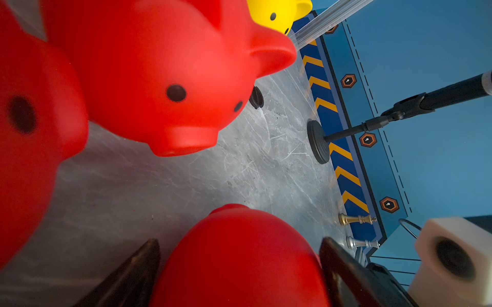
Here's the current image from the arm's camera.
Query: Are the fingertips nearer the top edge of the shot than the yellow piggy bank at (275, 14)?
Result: No.
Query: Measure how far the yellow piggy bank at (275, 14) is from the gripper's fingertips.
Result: 0.233 metres from the fingertips.
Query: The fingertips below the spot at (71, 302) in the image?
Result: No.
